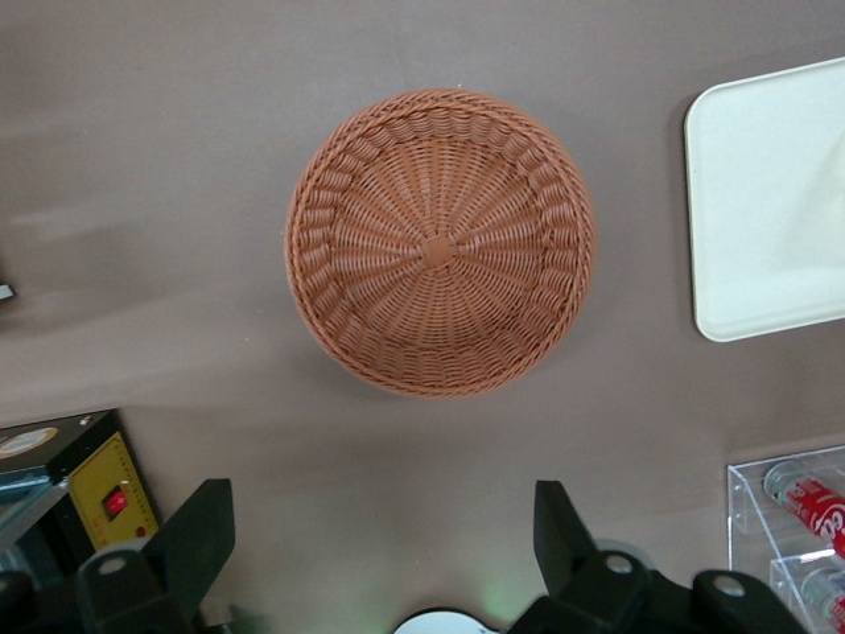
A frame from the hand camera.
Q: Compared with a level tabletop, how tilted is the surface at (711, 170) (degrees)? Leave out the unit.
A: 1
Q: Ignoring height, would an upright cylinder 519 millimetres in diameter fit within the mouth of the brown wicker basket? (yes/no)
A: no
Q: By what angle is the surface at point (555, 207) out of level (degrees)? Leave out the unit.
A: 59
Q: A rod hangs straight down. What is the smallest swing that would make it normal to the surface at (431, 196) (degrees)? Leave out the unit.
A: 2
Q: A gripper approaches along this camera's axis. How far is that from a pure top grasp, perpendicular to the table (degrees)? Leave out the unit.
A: 16
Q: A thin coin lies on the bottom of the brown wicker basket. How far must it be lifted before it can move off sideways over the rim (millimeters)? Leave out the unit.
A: 49
